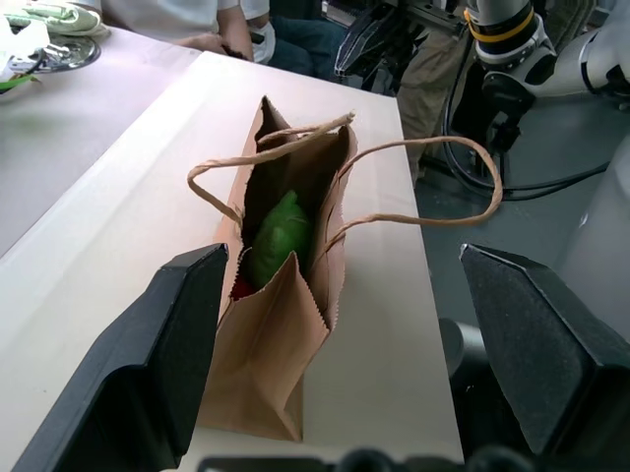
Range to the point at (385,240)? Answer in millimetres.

411

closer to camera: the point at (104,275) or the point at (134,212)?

point at (104,275)

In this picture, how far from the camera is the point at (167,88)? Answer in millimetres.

540

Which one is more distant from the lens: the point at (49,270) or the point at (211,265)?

point at (49,270)

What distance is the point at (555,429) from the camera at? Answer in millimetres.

66

